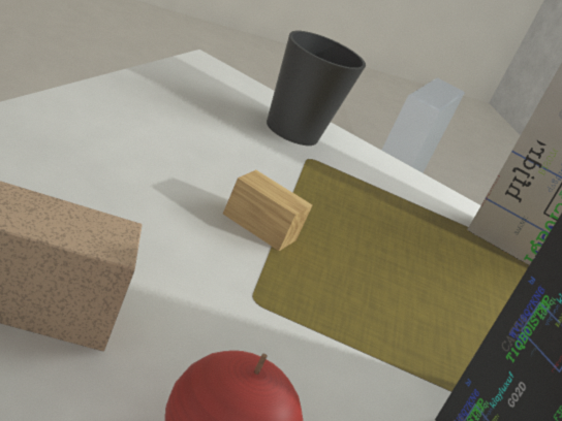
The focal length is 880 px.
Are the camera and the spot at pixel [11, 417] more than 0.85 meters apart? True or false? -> false
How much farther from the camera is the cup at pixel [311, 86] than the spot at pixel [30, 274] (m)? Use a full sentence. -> In this image, the cup at pixel [311, 86] is behind the spot at pixel [30, 274] by roughly 0.324 meters.
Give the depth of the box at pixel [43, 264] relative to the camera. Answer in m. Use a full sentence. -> The box at pixel [43, 264] sits 0.427 meters from the camera.
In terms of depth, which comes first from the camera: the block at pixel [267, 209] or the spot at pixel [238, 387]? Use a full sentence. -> In this photo, of the block at pixel [267, 209] and the spot at pixel [238, 387], the one closer to the camera is the spot at pixel [238, 387].
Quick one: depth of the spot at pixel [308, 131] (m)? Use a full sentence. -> The distance between the lens and the spot at pixel [308, 131] is 0.781 meters.
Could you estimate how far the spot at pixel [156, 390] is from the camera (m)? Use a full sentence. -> Judging by eye, the spot at pixel [156, 390] is 0.447 meters from the camera.
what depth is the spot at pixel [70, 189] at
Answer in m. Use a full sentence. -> Measured from the camera, the spot at pixel [70, 189] is 0.577 meters away.
